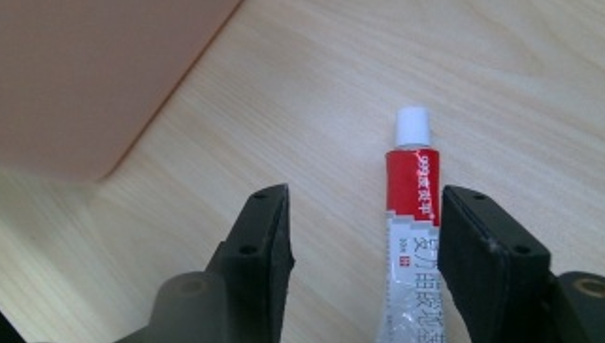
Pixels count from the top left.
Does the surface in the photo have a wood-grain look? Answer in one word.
Yes
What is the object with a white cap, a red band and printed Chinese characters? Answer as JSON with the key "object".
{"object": "tube"}
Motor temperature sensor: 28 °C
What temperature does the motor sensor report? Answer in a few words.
28 °C
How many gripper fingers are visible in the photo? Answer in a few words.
Two gripper fingers
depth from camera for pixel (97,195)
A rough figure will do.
Around 8 inches.
